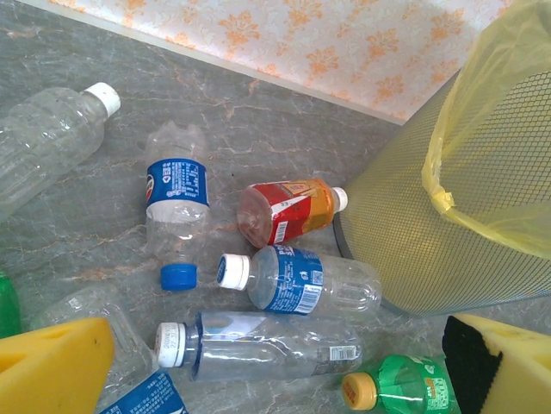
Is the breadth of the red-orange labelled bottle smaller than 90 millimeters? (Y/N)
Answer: Y
